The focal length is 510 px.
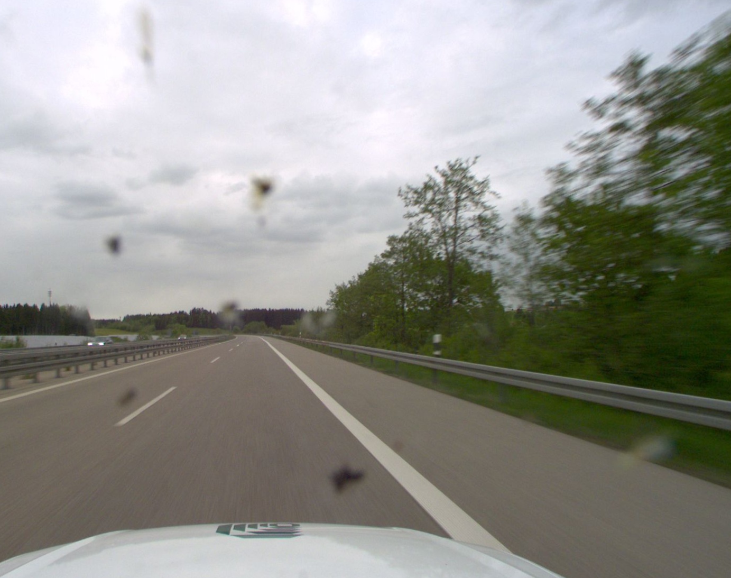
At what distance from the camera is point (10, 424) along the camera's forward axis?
24.5 feet

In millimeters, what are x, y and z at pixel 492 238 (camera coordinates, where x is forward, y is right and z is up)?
(33208, 7021, 2869)

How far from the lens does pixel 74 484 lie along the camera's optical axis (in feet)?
15.1

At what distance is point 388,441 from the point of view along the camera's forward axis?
713 cm

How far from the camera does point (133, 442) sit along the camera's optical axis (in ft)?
21.4

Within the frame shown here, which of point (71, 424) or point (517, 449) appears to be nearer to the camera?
point (517, 449)

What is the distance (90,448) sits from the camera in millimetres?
6055

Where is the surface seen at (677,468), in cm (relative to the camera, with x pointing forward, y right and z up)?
(653, 336, -201)

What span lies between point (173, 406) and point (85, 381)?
7299 millimetres

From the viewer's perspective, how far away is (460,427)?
8515 mm

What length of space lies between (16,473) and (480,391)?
34.5ft

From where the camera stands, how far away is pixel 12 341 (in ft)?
164

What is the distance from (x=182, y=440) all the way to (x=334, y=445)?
2171 millimetres

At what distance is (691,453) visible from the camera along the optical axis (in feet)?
23.7

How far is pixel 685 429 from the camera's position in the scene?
815cm

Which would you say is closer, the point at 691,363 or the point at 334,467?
the point at 334,467

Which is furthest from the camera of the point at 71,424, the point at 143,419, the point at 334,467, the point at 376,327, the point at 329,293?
the point at 329,293

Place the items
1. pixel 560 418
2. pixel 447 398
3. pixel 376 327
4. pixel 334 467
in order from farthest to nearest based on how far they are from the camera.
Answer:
pixel 376 327
pixel 447 398
pixel 560 418
pixel 334 467

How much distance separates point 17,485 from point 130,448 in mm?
1799

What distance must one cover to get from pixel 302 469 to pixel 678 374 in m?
13.3

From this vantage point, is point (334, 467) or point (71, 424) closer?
point (334, 467)

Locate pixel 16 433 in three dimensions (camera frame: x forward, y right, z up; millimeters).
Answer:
(6747, -5309, -2162)

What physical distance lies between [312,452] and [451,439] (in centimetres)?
210
